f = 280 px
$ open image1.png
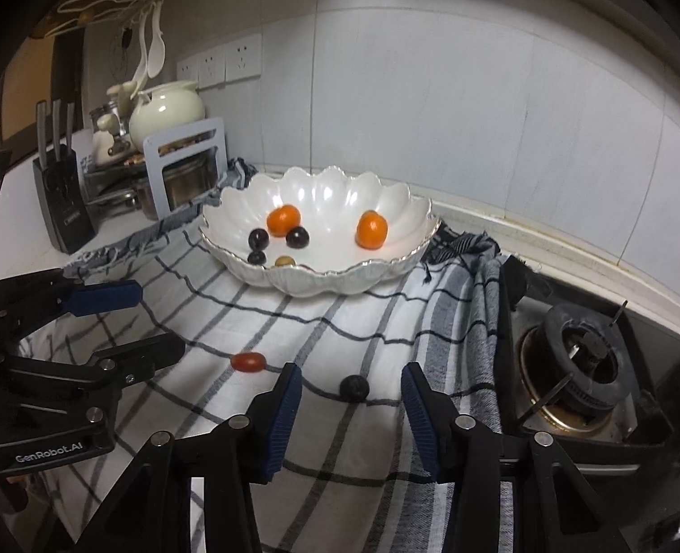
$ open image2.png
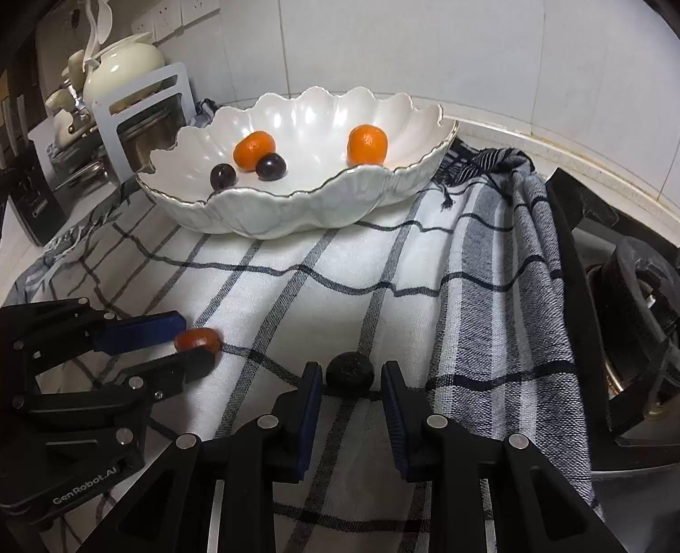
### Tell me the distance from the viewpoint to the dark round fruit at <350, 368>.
121 millimeters

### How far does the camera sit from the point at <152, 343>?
128 millimeters

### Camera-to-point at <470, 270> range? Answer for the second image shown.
152 millimeters

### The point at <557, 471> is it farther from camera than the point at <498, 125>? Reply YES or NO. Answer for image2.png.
NO

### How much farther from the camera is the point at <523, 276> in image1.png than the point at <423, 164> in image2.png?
89 millimeters

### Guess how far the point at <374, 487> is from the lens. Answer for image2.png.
91 millimeters

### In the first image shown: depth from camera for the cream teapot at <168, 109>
351 millimeters

